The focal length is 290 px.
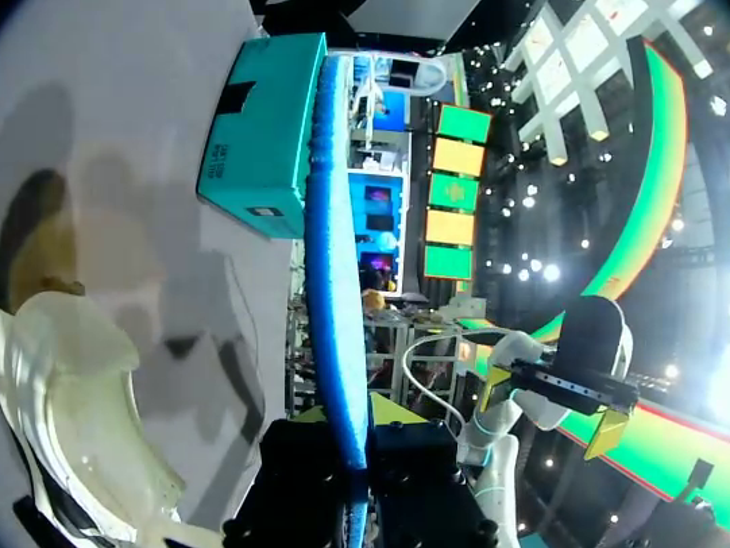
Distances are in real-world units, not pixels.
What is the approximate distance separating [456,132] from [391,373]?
5644 millimetres

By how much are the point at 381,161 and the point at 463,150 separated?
2000mm

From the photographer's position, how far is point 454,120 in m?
5.53

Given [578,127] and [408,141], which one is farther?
[408,141]

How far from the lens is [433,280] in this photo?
680.8 centimetres

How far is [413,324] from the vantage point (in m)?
2.42

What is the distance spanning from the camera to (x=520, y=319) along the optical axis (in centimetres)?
531.0

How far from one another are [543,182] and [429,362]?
15.447 feet

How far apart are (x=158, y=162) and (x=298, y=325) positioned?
2618 millimetres

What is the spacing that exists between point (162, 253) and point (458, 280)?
6.95m

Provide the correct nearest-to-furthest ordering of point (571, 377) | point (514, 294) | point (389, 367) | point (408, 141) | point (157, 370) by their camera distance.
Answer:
point (571, 377) → point (157, 370) → point (389, 367) → point (514, 294) → point (408, 141)

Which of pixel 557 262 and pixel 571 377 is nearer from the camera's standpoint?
pixel 571 377

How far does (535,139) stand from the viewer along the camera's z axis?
4.84 meters

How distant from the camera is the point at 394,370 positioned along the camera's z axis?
2355 mm

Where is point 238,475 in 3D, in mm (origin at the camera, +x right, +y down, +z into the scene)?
(-274, 421, 449)

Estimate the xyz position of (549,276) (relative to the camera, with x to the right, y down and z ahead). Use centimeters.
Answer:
(346.9, -0.9, 457.5)

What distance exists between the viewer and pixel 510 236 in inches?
229.60

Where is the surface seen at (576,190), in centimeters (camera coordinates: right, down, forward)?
(369.8, -153.2, 386.6)

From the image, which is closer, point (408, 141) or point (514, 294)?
point (514, 294)

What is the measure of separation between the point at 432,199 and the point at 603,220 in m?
4.00

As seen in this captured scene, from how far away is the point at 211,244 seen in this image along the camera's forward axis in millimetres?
390

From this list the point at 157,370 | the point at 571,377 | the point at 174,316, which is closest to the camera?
the point at 571,377

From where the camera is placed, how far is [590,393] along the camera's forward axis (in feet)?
0.57
